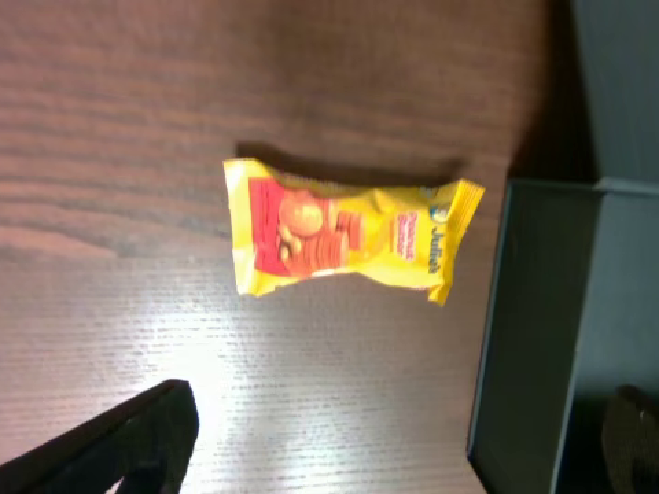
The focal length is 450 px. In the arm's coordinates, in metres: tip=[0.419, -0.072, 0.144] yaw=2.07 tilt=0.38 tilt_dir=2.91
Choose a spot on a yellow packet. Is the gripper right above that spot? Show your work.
Yellow packet: pixel (316, 228)
Spot straight below the gripper: (328, 274)
Offset right in the picture: about -0.004 m
Offset up in the picture: about 0.022 m
Picture right, in the arm's axes = (cos(yaw), sin(yaw)) = (cos(2.07), sin(2.07)) = (-0.479, 0.878)
Picture up, in the arm's axes = (-sin(yaw), cos(yaw)) = (-0.878, -0.479)
Move = offset right * picture right + offset up * picture up = -0.004 * (-0.479, 0.878) + 0.022 * (-0.878, -0.479) = (-0.017, -0.014) m
Target = tip + move = (0.419, -0.072) + (-0.017, -0.014) = (0.402, -0.086) m
Distance to move = sqrt((-0.017)^2 + (-0.014)^2) = 0.022 m
Lined up (within 0.02 m)? 0.022 >= 0.02, so no
